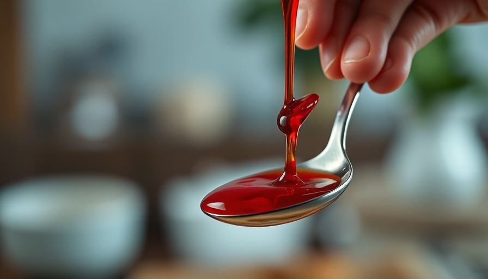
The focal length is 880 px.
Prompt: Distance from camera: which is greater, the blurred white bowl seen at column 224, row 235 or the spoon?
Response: blurred white bowl

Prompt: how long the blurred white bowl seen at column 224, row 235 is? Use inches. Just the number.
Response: 4.4

